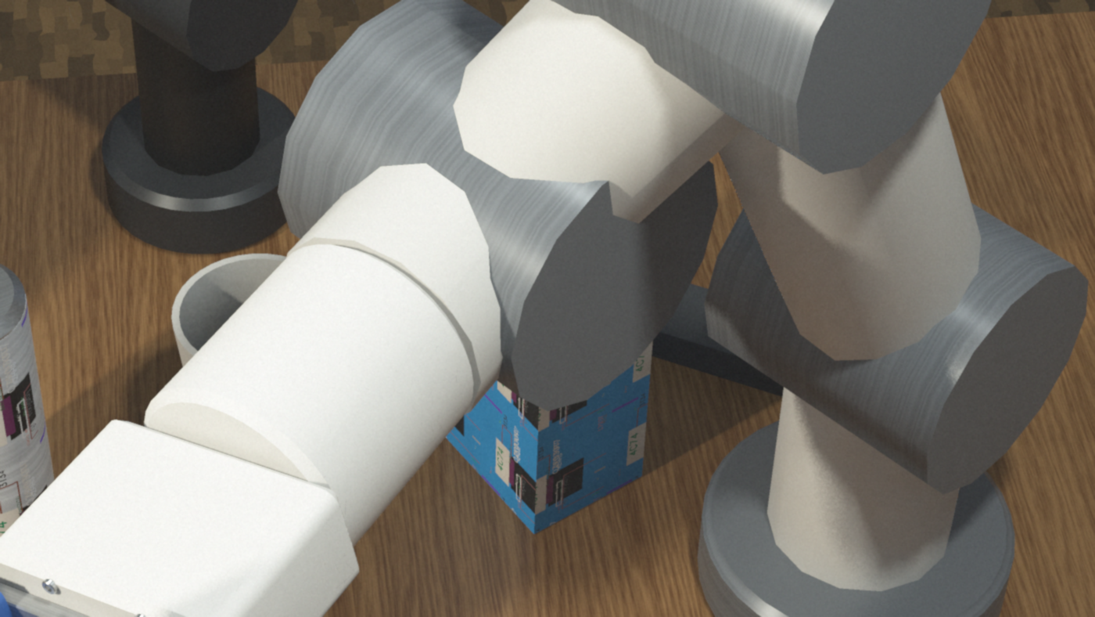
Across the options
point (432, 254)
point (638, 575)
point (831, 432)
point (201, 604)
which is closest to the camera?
point (201, 604)

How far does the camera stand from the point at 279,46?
2.687 m

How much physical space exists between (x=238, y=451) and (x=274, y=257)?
33.2 centimetres

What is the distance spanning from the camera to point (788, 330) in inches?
39.25

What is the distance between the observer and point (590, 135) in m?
0.815

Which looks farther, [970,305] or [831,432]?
[831,432]

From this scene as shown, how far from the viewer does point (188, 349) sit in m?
1.077

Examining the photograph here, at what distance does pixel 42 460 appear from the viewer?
1103mm

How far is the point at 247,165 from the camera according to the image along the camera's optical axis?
124.8 cm

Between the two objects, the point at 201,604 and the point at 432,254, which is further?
the point at 432,254

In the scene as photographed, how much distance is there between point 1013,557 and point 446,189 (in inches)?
14.60

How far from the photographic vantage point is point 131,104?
127.5 cm

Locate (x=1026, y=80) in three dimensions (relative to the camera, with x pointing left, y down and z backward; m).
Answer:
(-0.240, -0.114, -1.359)

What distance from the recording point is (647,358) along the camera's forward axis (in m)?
1.113

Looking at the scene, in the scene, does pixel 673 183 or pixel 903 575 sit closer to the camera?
pixel 673 183

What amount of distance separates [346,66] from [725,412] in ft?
1.242

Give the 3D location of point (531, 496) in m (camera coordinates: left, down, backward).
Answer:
(0.007, 0.078, -1.130)

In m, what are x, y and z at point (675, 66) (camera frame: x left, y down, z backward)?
(-0.037, -0.070, -0.784)

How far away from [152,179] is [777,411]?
303 millimetres

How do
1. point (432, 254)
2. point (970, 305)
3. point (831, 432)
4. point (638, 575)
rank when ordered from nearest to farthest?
1. point (432, 254)
2. point (970, 305)
3. point (831, 432)
4. point (638, 575)

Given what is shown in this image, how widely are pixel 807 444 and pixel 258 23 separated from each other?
0.319 m

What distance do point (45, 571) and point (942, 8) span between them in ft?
0.997

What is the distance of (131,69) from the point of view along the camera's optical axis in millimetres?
2657
